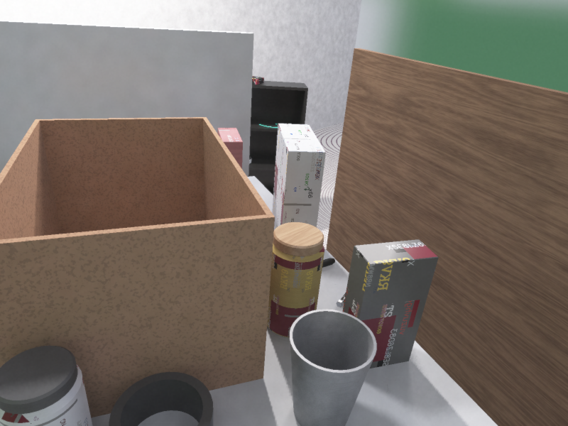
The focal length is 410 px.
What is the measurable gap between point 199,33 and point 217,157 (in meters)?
0.47

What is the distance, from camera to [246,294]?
432 millimetres

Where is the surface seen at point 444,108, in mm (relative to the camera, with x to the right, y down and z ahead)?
(313, -204, 809)

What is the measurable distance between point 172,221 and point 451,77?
59.3 cm

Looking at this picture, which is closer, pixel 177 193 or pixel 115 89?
pixel 177 193

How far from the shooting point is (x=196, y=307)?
418 mm

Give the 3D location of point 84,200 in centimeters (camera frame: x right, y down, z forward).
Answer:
(-33.9, -2.1, 70.5)

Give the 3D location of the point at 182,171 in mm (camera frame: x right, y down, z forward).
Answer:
(-182, -74, 739)

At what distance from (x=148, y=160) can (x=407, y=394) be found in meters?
0.53

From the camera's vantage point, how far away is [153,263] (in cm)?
37.9

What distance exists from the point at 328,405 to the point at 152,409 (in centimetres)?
18.9

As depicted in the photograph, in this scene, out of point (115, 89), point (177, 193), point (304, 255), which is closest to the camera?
point (304, 255)

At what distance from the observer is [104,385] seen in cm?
42.4

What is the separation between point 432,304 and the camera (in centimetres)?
90.8

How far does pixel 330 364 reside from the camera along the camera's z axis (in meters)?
0.47

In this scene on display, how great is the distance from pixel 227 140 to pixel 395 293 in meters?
0.43

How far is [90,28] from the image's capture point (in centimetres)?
84.7

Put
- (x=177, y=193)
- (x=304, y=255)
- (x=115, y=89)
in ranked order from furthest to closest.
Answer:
(x=115, y=89), (x=177, y=193), (x=304, y=255)

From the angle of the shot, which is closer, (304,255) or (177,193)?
(304,255)

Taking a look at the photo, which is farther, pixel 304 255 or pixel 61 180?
pixel 61 180

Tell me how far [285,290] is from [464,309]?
1.577ft

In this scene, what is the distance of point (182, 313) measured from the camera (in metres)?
0.42

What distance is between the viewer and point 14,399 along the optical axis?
0.32m
